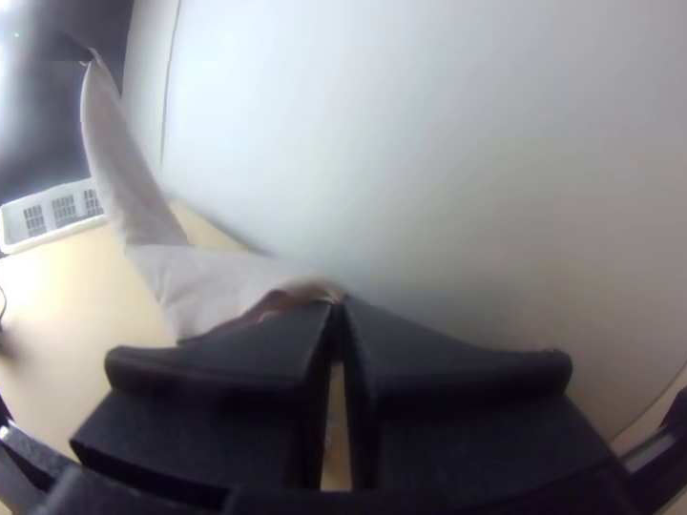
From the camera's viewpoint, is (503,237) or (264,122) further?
(264,122)

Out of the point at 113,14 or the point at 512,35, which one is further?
the point at 113,14

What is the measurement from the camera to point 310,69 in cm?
66.9

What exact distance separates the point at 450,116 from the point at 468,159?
8.8cm

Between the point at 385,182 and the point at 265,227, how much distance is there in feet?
1.337

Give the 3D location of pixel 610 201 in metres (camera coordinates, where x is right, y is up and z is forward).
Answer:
(0.486, 0.083, 0.443)

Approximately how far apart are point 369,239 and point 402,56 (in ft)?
1.341

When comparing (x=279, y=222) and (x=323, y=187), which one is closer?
(x=323, y=187)

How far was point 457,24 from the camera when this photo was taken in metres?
0.467

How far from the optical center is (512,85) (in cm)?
46.6

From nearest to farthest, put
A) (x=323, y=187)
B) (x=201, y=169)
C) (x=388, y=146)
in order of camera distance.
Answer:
(x=388, y=146)
(x=323, y=187)
(x=201, y=169)

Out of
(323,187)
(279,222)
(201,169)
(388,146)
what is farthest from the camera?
(201,169)

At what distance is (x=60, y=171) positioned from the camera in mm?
1154

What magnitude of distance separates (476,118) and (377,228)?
322 millimetres

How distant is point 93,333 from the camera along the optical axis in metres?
0.468

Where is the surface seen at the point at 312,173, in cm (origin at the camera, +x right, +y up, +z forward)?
(-7.5, 20.3, 77.2)

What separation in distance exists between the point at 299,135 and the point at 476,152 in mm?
424

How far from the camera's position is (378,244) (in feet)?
2.430

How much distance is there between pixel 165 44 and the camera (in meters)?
0.962

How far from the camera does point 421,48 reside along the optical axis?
1.720 feet

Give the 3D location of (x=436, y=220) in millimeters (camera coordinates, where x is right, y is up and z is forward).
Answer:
(189, 72, 647)

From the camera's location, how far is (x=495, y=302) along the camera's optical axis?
0.638m

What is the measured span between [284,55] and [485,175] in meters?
0.555
